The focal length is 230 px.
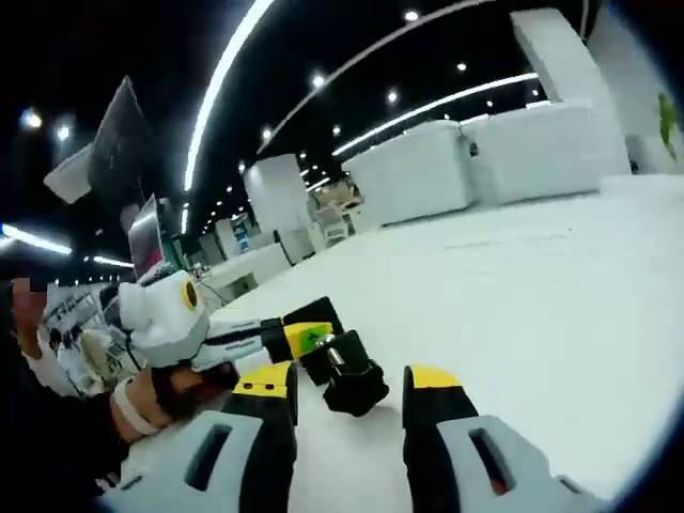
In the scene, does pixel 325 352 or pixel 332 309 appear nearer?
pixel 325 352

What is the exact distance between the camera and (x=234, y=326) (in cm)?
19.9

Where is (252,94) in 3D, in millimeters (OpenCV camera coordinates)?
(-1416, -2297, 2325)

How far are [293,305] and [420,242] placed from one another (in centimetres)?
28.6

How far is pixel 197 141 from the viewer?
7.621 feet

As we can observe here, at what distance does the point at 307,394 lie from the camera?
6.18 inches

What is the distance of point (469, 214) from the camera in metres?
0.54

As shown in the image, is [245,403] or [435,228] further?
[435,228]

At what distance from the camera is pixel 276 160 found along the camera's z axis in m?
4.59

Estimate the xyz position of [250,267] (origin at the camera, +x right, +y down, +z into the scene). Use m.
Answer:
(-0.935, 0.093, 1.906)

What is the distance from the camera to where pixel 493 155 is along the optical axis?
46.0 centimetres

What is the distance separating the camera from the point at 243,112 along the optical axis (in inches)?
104.08

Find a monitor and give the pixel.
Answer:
[123, 139]

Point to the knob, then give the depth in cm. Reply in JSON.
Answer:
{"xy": [353, 387], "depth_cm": 9.9}

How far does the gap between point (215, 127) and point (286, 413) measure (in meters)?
3.97

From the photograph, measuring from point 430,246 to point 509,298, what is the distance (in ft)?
0.82

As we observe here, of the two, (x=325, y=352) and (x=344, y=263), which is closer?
(x=325, y=352)

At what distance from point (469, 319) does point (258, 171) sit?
16.593 feet

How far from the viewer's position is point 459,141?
1.831ft
